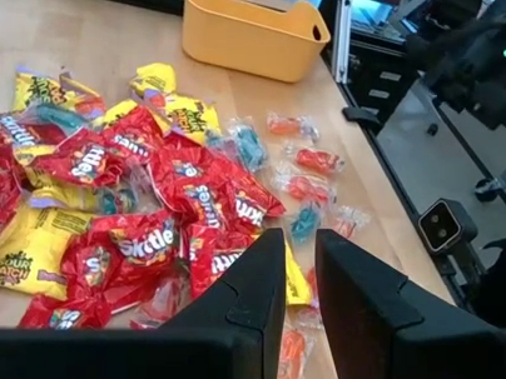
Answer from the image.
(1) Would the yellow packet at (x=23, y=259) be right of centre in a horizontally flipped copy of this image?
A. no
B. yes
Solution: B
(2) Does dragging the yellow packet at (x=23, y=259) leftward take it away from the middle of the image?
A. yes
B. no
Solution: A
